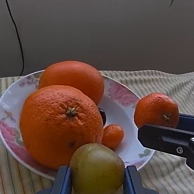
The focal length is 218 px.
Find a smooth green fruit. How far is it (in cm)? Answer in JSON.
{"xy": [97, 172], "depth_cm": 10.7}
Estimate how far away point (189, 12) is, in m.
0.558
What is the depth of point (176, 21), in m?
0.567
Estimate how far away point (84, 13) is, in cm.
46.6
